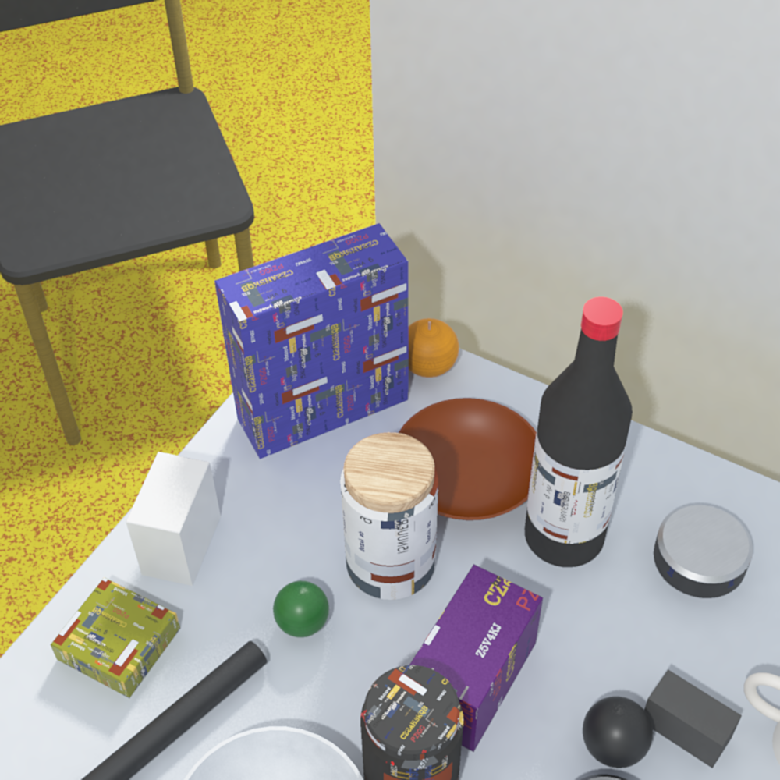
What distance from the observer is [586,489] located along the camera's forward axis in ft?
3.451

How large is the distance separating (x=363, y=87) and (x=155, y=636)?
7.467 feet

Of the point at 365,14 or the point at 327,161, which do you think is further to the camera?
the point at 365,14

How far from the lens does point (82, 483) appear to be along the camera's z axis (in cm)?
233.0

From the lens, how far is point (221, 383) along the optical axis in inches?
97.97

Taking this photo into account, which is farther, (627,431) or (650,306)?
(650,306)

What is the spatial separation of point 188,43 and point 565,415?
2.532 m

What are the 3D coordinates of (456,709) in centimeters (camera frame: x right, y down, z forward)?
(4.9, 23.6, 91.5)

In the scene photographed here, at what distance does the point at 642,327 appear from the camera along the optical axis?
53.35 inches

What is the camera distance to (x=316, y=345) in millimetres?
1149

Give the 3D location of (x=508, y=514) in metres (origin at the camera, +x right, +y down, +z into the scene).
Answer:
(0.114, 0.119, 1.184)

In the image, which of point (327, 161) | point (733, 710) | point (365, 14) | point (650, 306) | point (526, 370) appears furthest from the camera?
point (365, 14)

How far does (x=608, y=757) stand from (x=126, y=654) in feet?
1.348

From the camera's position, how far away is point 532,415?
4.144ft

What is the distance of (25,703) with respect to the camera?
1.062 m

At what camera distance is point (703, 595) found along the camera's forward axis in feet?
3.653

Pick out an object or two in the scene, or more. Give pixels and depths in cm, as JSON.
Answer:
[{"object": "can", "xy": [702, 551], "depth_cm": 111.4}]

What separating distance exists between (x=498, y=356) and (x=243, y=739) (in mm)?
665
